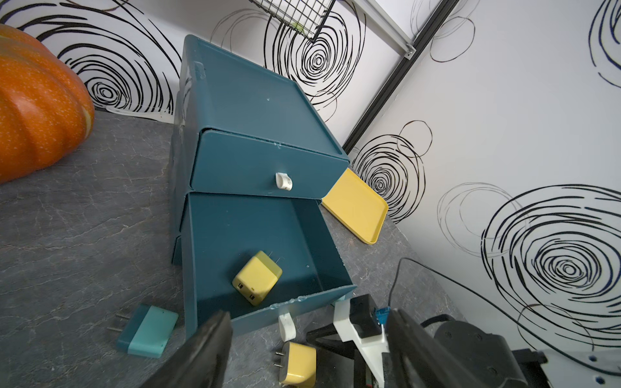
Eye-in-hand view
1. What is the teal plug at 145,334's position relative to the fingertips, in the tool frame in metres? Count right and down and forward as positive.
(-0.174, 0.140, 0.082)
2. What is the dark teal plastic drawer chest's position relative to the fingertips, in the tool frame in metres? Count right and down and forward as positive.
(-0.057, -0.044, 0.159)
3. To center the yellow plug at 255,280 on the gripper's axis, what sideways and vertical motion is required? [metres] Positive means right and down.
(-0.061, 0.107)
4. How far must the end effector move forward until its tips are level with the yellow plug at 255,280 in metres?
0.121
